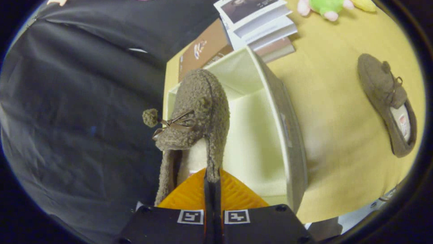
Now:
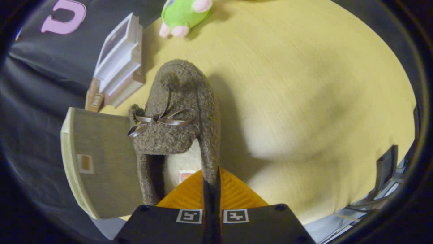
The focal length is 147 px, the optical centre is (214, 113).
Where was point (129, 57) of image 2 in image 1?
[288, 20]
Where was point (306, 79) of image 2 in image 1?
out of view
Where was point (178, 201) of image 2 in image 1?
on the gripper
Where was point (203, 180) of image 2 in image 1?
on the gripper
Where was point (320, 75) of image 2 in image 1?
out of view
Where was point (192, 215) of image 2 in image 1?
on the gripper
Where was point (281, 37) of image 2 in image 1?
out of view
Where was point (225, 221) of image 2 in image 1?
on the gripper
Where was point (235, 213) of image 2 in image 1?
on the gripper
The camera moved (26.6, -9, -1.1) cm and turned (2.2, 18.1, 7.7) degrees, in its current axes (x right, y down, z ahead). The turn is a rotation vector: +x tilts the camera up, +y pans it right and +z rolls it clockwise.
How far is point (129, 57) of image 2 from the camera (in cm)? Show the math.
Match in image 1: (288, 20)
Lens distortion: too large to triangulate
Depth by eye ≈ 29.6 cm
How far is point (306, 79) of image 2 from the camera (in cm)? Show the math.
Match in image 1: out of view, so can't triangulate
Depth by eye ≈ 20.1 cm
